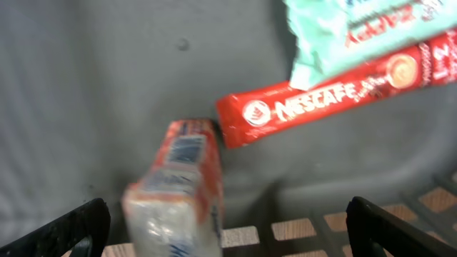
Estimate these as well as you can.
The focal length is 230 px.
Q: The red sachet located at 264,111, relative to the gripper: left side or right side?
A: right
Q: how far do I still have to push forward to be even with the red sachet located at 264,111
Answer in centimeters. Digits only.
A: 5.2
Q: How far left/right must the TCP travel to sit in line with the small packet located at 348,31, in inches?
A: 2.1 right
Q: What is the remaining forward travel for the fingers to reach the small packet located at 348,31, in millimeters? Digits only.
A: 42
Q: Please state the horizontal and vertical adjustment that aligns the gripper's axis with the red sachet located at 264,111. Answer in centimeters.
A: 2.0 right; 2.3 up
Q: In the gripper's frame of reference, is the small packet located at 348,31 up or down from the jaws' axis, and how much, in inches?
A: 2.6 up
